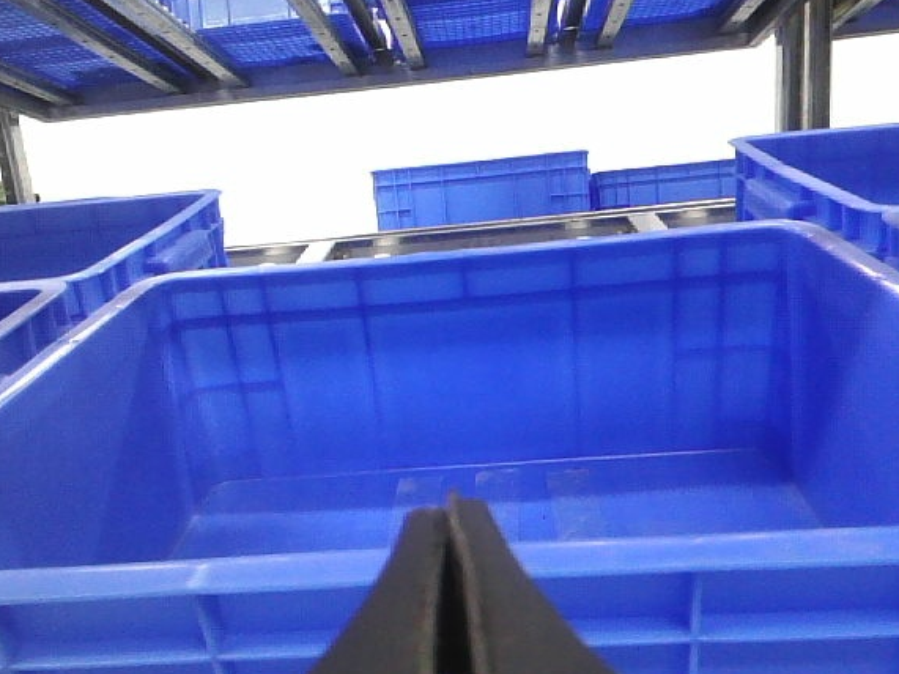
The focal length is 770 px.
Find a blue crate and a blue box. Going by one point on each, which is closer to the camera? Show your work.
Blue crate: pixel (523, 186), depth ≈ 153.2 cm
Blue box: pixel (691, 416), depth ≈ 53.4 cm
Depths: 53.4 < 153.2
Closer: blue box
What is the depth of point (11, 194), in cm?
208.7
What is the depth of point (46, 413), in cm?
38.0
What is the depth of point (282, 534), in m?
0.508
